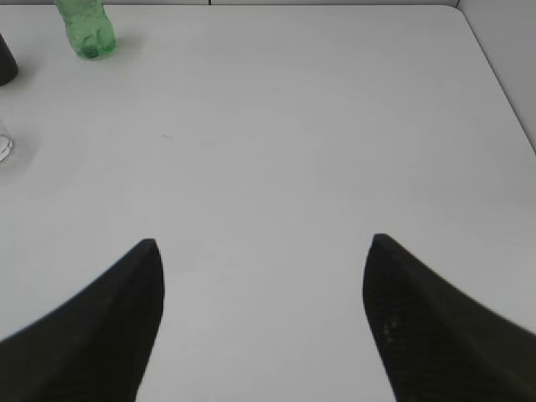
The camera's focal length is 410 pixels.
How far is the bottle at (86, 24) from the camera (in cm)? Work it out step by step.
Physical span ≈ 5.2 cm
Endpoints: (66, 32), (106, 17)
Apparent span = √((106 − 66)² + (32 − 17)²) = 43 px
Distance from the camera = focal length × physical span / apparent span = 410 × 5.2 / 43 = 49.6 cm
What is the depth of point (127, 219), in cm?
39.9
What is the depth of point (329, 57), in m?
0.552
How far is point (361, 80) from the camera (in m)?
0.522
